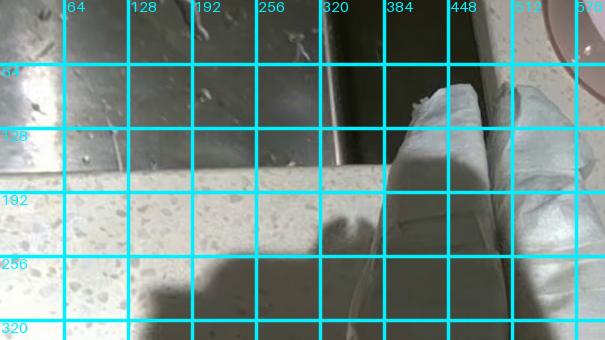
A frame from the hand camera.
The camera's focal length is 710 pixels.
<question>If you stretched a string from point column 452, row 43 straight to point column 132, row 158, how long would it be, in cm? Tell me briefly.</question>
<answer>Around 25.6 centimeters.</answer>
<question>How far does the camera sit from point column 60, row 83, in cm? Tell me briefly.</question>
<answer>53.8 centimeters, roughly.</answer>
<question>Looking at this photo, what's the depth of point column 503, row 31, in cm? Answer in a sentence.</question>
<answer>The depth is 36.0 centimeters.</answer>
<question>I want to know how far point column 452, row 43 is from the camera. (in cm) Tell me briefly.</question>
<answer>Somewhere near 39.5 centimeters.</answer>
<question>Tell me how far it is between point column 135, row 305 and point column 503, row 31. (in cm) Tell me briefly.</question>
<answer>Estimated: 22.3 centimeters.</answer>
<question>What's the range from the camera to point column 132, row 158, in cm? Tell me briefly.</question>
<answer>Estimated at 53.3 centimeters.</answer>
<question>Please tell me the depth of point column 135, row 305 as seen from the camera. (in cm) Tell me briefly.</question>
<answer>28.1 centimeters or so.</answer>
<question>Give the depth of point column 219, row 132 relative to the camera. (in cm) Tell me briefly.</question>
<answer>About 55.0 centimeters.</answer>
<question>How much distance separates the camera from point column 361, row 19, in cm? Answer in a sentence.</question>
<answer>It's roughly 54.6 centimeters from the lens.</answer>
